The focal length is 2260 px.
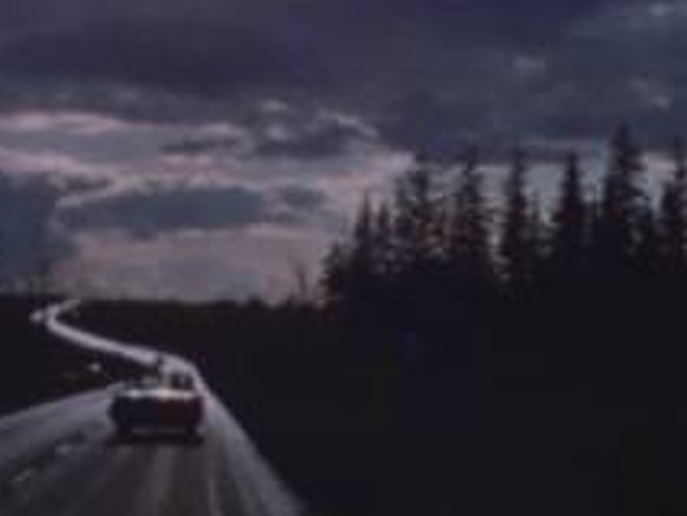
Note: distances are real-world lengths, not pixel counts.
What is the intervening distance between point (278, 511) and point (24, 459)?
14.2 m

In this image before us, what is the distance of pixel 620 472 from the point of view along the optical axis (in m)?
31.8

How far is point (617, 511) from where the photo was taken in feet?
83.3

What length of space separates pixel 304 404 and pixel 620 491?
147 feet

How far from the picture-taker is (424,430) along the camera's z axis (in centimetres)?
4899

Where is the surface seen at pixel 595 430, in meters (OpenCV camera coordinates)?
(5.22, 3.57, 47.19)

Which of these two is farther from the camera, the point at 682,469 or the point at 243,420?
the point at 243,420

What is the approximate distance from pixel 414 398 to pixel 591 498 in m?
41.2

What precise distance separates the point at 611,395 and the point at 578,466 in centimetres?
3778

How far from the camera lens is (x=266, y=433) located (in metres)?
54.0

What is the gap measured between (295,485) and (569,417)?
72.3 feet

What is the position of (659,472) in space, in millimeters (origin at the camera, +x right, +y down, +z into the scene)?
(4305, 2918, 31017)

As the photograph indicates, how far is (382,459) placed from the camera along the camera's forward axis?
1551 inches

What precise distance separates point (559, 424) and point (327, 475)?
16023 mm

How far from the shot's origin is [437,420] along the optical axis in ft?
176

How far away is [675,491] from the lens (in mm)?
26974

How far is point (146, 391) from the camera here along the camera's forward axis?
5110 centimetres

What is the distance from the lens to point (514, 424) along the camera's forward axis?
5146 centimetres

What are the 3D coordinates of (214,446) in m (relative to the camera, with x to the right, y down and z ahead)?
(-2.79, 4.08, 49.13)
